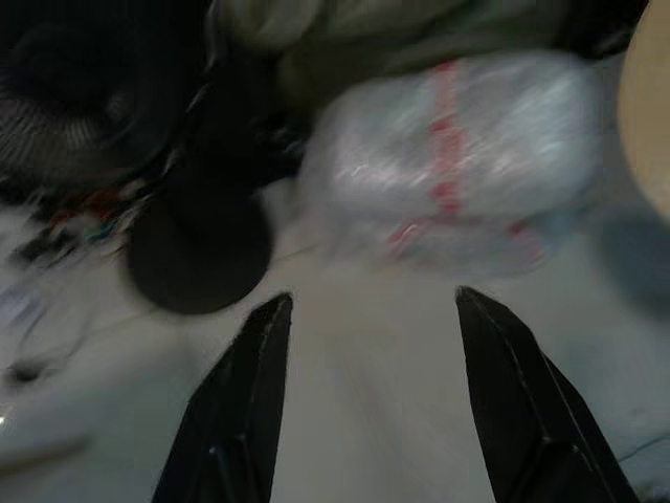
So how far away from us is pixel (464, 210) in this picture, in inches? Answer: Approximately 25.8 in.
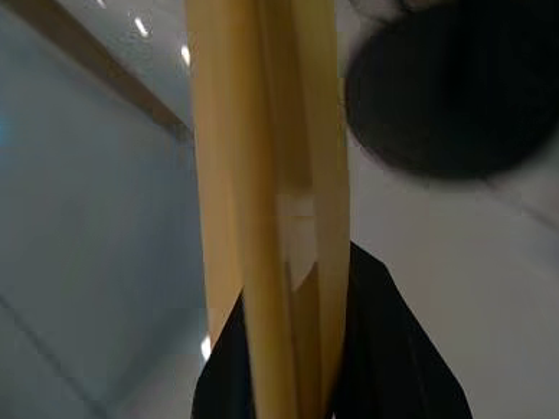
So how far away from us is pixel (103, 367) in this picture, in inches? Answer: Approximately 32.2 in.
